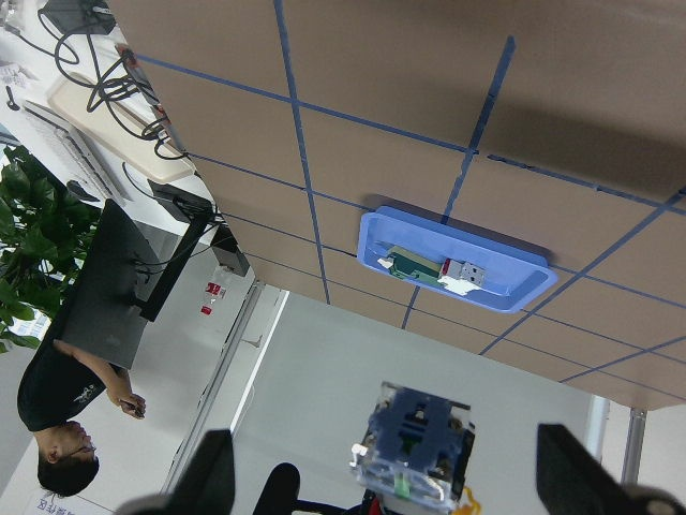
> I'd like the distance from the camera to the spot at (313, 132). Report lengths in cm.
About 70.5 cm.
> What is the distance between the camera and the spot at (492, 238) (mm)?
About 806 mm.
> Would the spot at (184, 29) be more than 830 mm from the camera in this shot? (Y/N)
N.
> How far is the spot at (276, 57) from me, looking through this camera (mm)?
About 590 mm.
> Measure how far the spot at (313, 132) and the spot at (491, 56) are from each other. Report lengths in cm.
About 29.1 cm.
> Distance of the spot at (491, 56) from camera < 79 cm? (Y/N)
Y.
